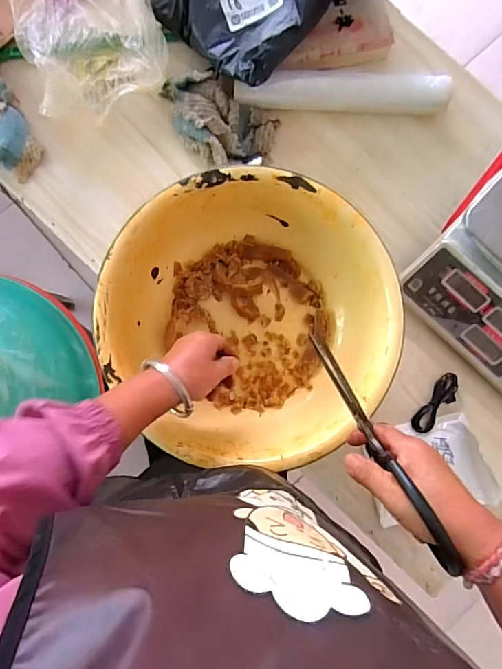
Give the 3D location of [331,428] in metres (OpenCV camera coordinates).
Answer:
(0.093, 0.108, 0.507)

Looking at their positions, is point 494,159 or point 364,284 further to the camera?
point 494,159

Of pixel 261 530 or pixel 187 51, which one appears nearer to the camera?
pixel 261 530

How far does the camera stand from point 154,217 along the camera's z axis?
523 millimetres

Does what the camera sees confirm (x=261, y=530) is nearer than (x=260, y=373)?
Yes

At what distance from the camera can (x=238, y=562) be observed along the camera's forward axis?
0.810ft

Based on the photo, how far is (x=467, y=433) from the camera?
1.948ft

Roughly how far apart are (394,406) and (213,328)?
27.6cm

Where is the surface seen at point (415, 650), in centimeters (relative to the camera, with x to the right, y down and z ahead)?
(8.4, 16.2, 22.6)

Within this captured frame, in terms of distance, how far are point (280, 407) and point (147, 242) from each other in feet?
0.90

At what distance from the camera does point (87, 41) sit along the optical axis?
61.9cm

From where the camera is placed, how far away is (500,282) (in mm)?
549

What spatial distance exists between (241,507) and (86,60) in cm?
64.0

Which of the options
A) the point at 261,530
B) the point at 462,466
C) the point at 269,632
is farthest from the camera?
the point at 462,466

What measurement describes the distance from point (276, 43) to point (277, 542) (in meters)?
0.55

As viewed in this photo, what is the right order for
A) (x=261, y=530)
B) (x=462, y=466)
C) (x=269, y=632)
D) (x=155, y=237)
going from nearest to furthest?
(x=269, y=632), (x=261, y=530), (x=155, y=237), (x=462, y=466)

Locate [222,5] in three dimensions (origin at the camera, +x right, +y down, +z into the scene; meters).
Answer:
(-0.038, -0.434, 0.584)

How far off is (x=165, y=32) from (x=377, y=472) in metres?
0.64

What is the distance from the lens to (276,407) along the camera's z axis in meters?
0.60

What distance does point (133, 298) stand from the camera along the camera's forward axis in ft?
1.83

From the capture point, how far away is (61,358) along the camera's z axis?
2.168 feet

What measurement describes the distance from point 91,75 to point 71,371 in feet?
1.41

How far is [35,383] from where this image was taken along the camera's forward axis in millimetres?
603
